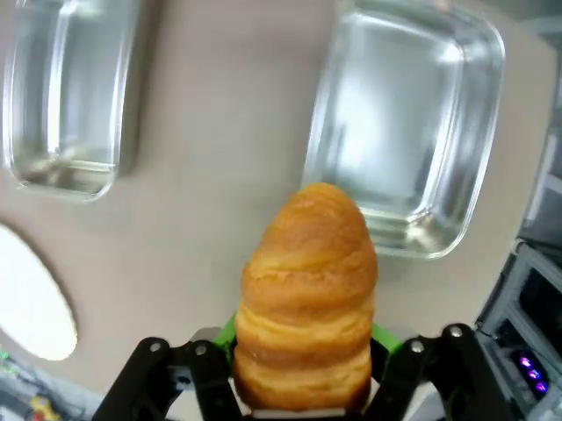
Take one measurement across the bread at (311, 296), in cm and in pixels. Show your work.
True size: about 4.2 cm
Edge pixels: (241, 292), (373, 301)
Apparent size = sqrt((373 - 241)^2 + (301 - 292)^2) = 132 px
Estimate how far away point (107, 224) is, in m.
0.28
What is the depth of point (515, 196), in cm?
25.1
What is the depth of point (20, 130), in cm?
20.8
